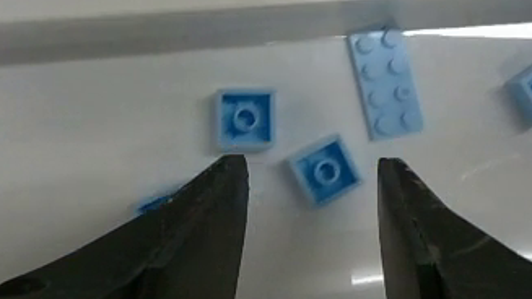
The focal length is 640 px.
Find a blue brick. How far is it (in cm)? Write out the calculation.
Pixel: (391, 104)
Opposite edges: (374, 31), (398, 136)
Size in the image = sqrt((398 - 374)^2 + (136 - 31)^2) = 108 px
Real size: about 3.1 cm
Distance from the camera = focal length * real size / size in the image = 640 * 3.1 / 108 = 18.4 cm
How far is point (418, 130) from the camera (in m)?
0.19
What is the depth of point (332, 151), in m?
0.17
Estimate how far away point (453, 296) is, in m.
0.07
